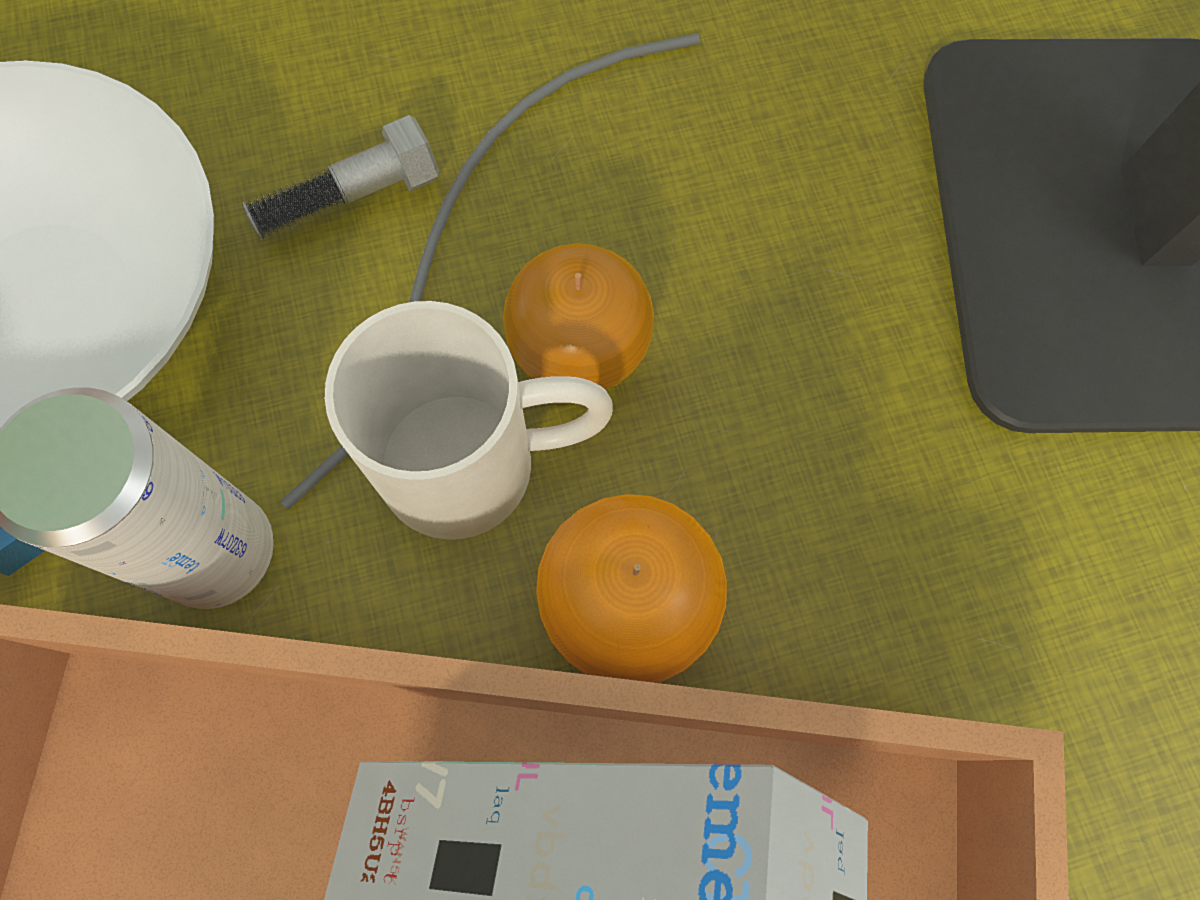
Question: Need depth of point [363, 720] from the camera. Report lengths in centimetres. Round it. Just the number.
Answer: 40

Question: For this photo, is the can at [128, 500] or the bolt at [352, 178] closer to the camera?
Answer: can

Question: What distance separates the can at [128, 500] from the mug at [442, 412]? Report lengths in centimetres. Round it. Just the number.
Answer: 17

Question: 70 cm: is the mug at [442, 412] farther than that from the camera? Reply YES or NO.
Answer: NO.

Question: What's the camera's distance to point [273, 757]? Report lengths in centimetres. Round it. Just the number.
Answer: 40

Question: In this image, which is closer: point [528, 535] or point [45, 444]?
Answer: point [45, 444]

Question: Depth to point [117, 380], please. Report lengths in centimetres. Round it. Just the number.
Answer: 44

